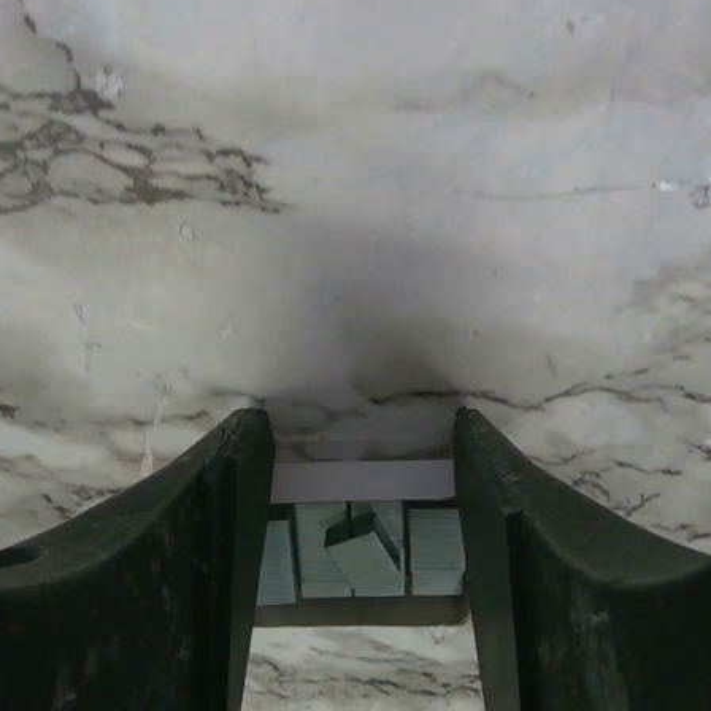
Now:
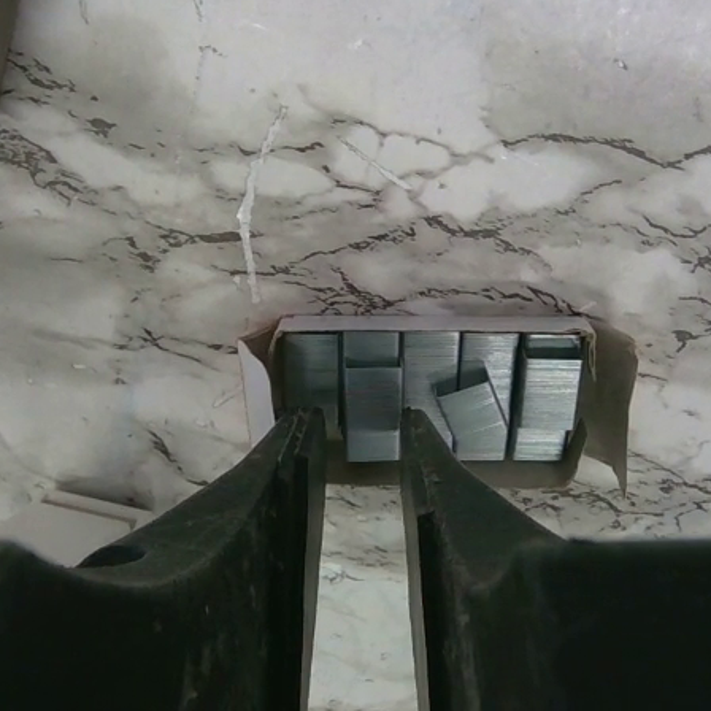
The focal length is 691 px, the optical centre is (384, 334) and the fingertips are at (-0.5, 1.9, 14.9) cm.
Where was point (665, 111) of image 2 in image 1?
[520, 366]
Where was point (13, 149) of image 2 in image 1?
out of view
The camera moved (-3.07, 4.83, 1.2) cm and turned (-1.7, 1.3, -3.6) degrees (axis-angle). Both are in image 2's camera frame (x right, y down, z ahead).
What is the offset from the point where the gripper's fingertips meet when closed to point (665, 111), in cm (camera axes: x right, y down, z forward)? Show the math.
Match in image 1: (520, 366)
Lens distortion: small
Corrected for the turn = (520, 366) rotated by (1.7, -1.3, 3.6) degrees = (502, 353)
Parallax in y = 353 − 111 = 242 px
Pixels from centre = 353 − 334 = 19 px
Depth = (focal length × move down − pixels from centre × move ahead) ÷ parallax = (691 × 4.83 − 19 × 1.2) ÷ 242 = (3337.53 − 22.8) ÷ 242 = 3314.73 ÷ 242 = 13.7 cm
Right of the camera = (x − centre x) × depth ÷ focal length = (665 − 384) × 13.7 ÷ 691 = 5.6 cm
Down from the camera = (y − centre y) × depth ÷ focal length = (111 − 334) × 13.7 ÷ 691 = -4.4 cm
From the fingertips = (right, down, depth) − fingertips = (5.6, -4.4, 13.7) − (-0.5, 1.9, 14.9) = (6.1, -6.3, -1.2) cm
Is that point where the fingertips would close? no
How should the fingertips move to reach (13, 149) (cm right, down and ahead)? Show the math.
Match in image 1: out of view, so can't triangulate
Estimated depth ≈ 13.9 cm
Right of the camera = (x − centre x) × depth ÷ focal length = (13 − 384) × 13.9 ÷ 691 = -7.5 cm
Down from the camera = (y − centre y) × depth ÷ focal length = (149 − 334) × 13.9 ÷ 691 = -3.7 cm
From the fingertips = (right, down, depth) − fingertips = (-7.5, -3.7, 13.9) − (-0.5, 1.9, 14.9) = (-7.0, -5.6, -1.0) cm
Is that point where the fingertips would close? no
